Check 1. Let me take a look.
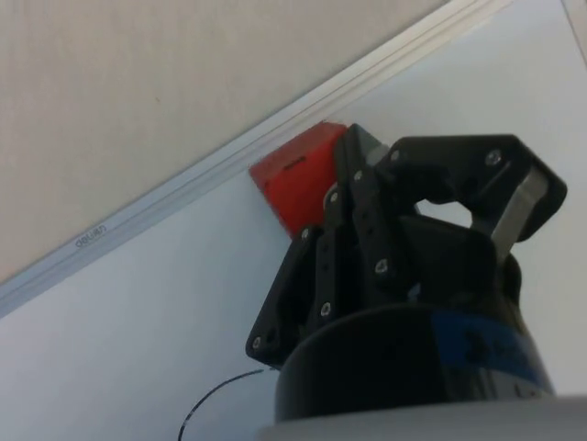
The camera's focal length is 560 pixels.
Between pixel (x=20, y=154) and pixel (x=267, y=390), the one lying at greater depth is pixel (x=267, y=390).
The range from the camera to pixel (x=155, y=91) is twelve inches.
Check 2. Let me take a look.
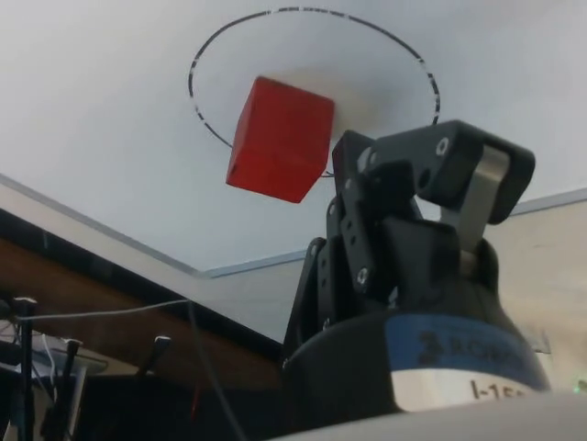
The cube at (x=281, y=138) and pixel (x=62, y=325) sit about thirty-eight inches from each other.
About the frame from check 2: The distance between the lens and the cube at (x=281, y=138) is twelve inches.
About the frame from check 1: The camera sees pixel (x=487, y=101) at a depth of twelve inches.
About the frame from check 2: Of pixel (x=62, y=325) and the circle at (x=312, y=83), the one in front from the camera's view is the circle at (x=312, y=83).
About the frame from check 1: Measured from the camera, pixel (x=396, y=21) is eleven inches away.
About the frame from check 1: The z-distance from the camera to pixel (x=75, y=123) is twelve inches.
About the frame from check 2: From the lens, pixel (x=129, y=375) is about sixty-four inches away.
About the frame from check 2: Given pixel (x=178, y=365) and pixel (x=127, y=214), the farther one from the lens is pixel (x=178, y=365).
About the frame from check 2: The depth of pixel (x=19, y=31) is thirteen inches.
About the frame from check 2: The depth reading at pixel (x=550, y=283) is twenty-two inches.
